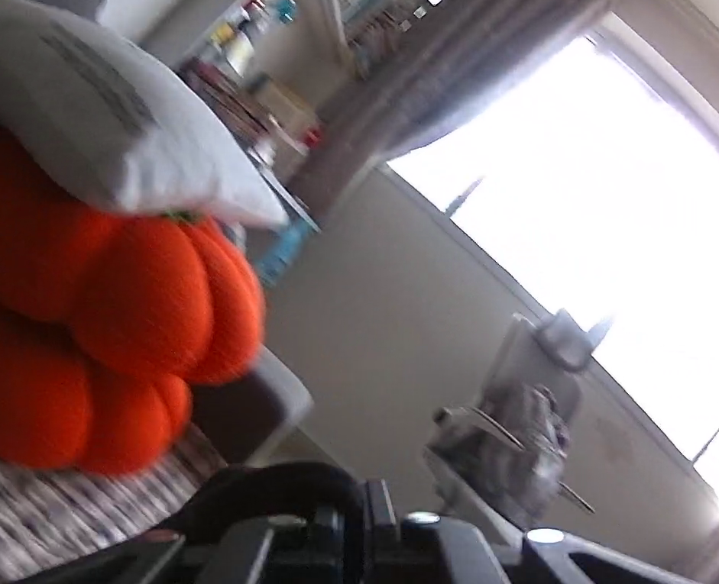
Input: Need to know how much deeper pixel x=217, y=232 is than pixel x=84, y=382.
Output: ~173 mm
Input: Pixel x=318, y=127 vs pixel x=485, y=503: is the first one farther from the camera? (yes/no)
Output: yes
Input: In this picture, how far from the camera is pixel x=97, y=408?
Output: ~441 mm
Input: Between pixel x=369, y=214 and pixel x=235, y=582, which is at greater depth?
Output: pixel x=369, y=214
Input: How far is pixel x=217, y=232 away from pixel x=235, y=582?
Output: ~561 mm
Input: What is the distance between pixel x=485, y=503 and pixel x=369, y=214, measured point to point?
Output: ~1136 mm
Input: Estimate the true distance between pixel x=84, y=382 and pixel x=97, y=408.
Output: ~25 mm
